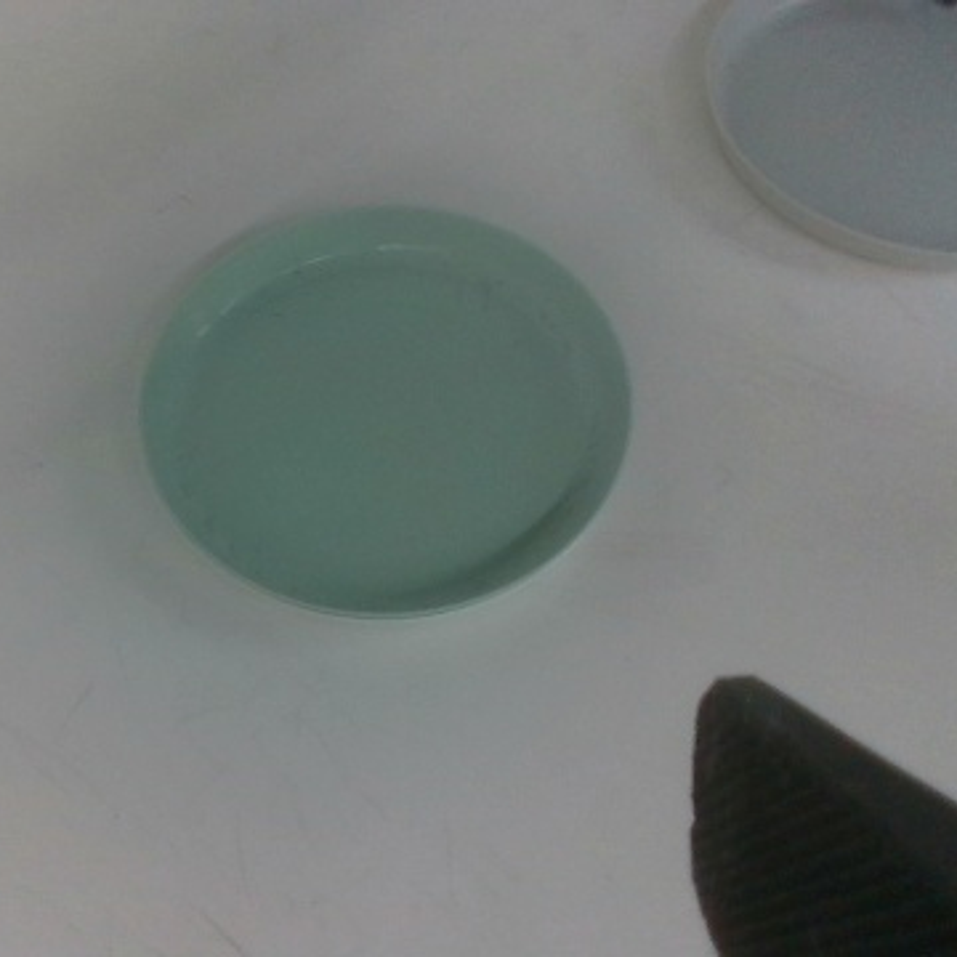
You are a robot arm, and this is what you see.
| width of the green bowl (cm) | 19 |
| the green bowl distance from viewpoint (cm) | 49 |
